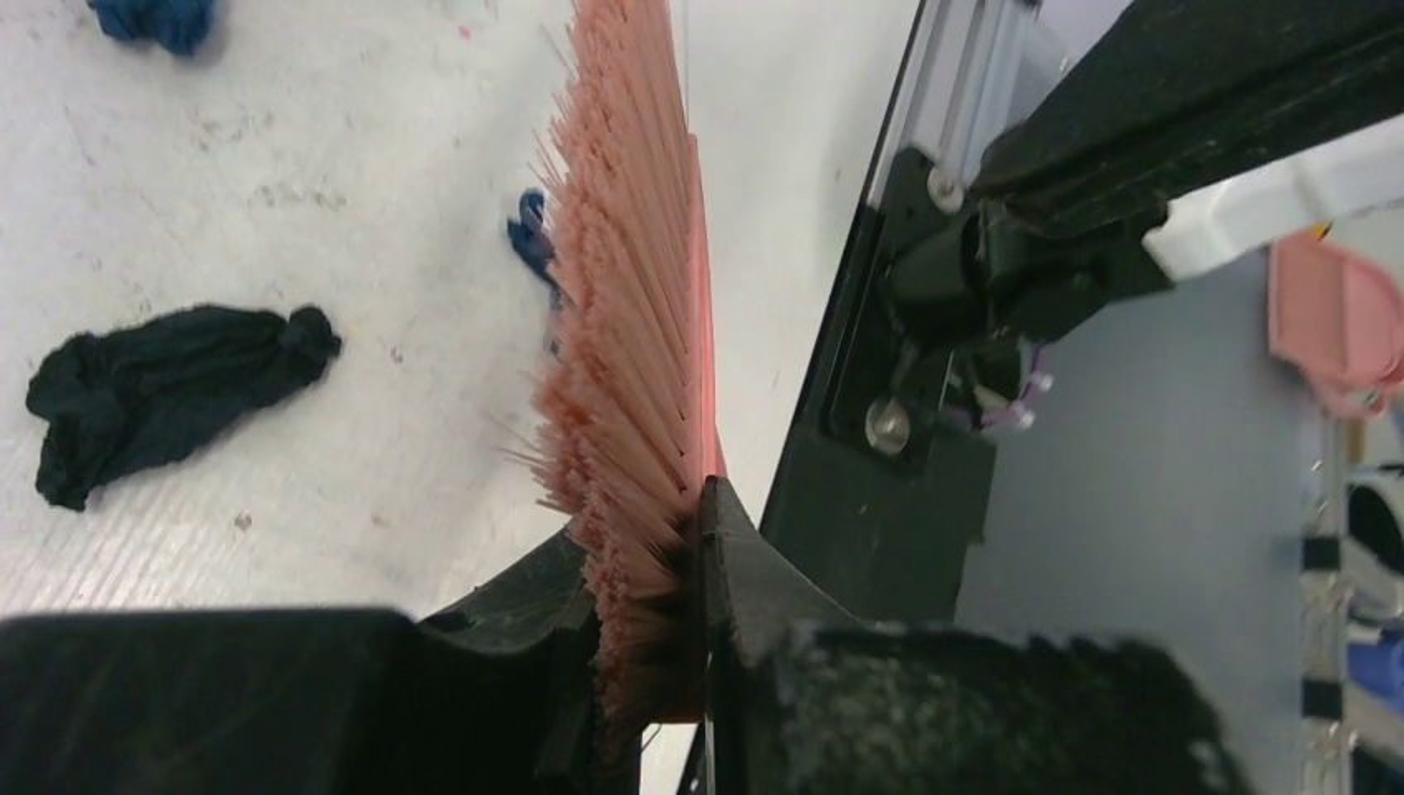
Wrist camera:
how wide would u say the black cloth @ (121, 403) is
Around 4.1 cm.
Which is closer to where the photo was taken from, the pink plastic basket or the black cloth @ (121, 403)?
The black cloth.
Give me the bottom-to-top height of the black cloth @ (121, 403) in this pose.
Around 2.8 cm.
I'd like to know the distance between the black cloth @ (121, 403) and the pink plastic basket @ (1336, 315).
Around 88.3 cm.
